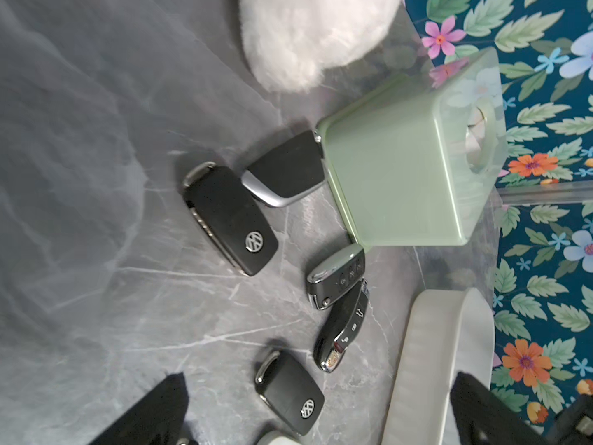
Question: Putting the black car key at [347, 314] into the spot the round silver badge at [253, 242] currently occupies means moving it which way in the image, left or right?
A) left
B) right
Answer: A

Question: Turn this photo 90° to the right: does the round silver badge end up below or above the black car key at [347, 314]?
A) below
B) above
Answer: B

